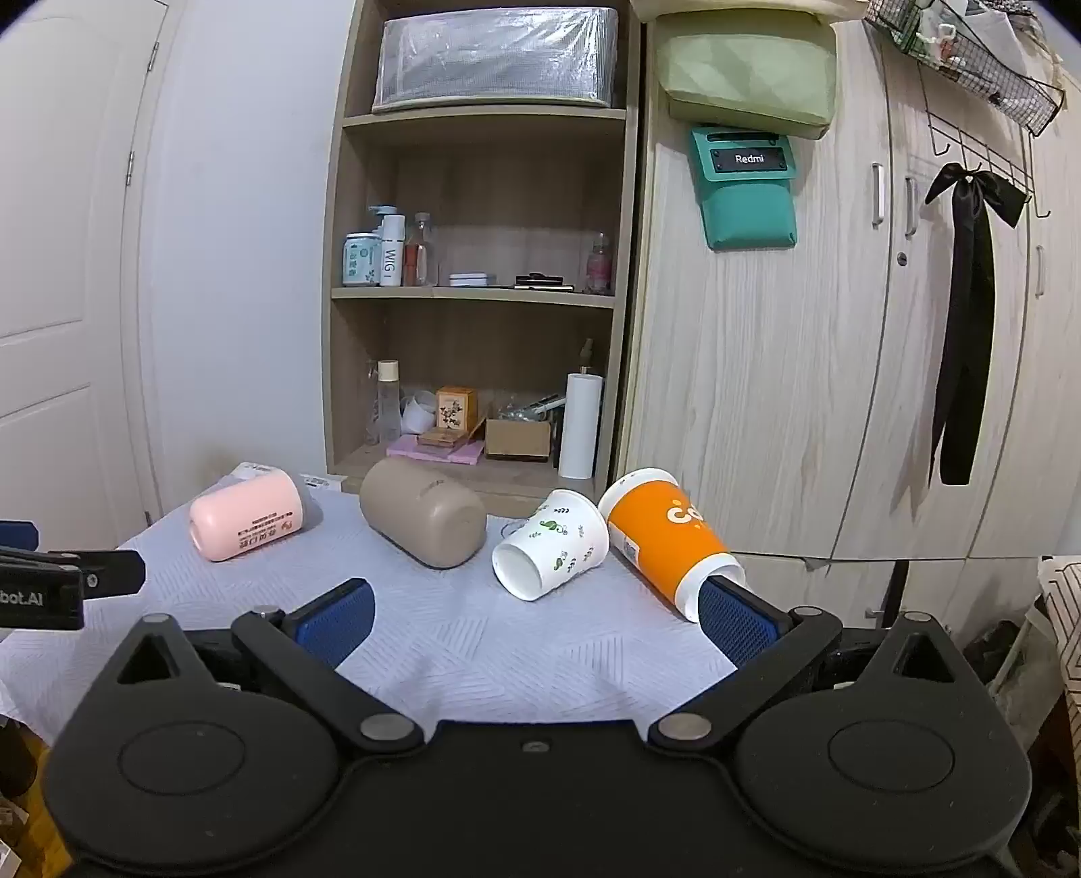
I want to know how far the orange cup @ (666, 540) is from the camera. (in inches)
About 15.6 inches
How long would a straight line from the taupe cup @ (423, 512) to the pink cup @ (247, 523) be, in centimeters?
About 16.2 centimeters
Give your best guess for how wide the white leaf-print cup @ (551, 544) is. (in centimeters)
About 6.0 centimeters
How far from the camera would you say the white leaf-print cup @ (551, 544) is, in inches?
About 15.1 inches
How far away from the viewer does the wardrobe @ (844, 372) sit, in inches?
About 25.2 inches
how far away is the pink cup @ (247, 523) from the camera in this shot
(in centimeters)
About 38.8 centimeters
